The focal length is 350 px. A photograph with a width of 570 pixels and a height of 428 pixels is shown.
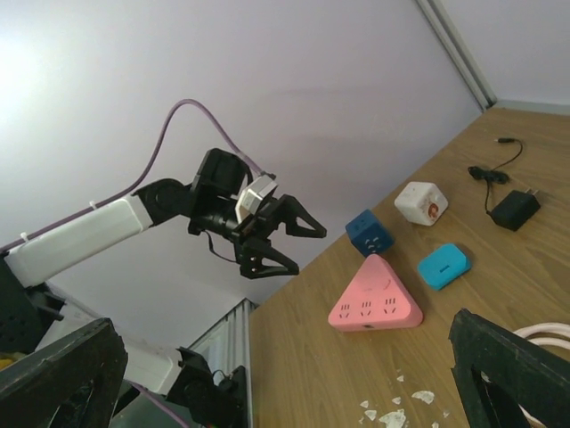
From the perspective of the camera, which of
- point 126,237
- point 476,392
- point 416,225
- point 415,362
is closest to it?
point 476,392

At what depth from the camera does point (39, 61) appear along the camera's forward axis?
0.627 metres

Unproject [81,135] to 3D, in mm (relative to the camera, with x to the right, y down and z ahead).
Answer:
(-407, -158, 686)

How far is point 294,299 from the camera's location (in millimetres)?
744

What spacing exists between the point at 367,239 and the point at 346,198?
0.207m

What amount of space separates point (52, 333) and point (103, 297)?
405 millimetres

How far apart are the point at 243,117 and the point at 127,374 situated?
506 millimetres

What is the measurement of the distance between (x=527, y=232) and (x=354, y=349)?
0.954ft

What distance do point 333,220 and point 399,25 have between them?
1.419 ft

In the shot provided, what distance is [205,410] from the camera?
55.0 cm

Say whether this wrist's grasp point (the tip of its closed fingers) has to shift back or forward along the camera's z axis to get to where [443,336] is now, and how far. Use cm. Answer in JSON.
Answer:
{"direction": "forward", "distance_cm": 34.2}

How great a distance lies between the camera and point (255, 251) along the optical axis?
0.461m

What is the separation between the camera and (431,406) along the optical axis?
389 millimetres

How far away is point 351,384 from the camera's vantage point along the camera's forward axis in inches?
19.13

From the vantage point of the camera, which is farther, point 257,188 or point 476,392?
point 257,188

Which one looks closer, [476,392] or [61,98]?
[476,392]

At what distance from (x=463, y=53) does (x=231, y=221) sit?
0.593 metres

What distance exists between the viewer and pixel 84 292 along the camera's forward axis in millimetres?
825

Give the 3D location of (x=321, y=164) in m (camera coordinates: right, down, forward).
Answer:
(0.079, -0.113, 0.778)

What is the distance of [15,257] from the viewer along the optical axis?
0.439 metres

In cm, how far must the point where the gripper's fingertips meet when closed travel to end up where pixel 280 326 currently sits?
64.4

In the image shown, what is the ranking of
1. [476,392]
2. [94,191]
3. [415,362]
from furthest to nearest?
[94,191]
[415,362]
[476,392]

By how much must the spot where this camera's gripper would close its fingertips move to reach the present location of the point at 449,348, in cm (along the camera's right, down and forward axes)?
(19.8, 12.9, 32.5)

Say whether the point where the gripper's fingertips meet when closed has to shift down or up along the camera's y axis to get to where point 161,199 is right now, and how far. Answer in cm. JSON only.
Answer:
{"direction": "up", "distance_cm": 5.6}

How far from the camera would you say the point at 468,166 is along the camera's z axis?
0.634m

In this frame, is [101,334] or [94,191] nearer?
[101,334]

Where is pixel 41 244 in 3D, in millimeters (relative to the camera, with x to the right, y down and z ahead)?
(-320, 38, 450)
